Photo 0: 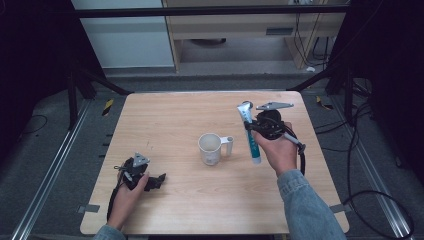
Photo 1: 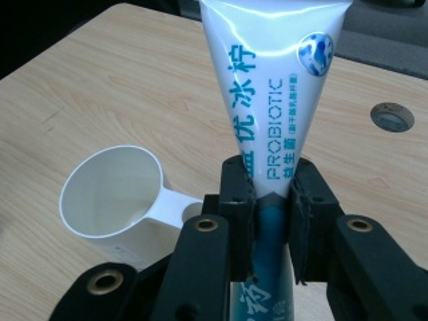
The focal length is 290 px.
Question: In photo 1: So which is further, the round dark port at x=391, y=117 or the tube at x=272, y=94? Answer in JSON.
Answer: {"value": "round dark port"}

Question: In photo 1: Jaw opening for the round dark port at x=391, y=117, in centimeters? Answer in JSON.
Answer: {"value_cm": 4.9}

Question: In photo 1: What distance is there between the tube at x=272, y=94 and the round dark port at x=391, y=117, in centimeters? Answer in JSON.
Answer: {"value_cm": 32.8}

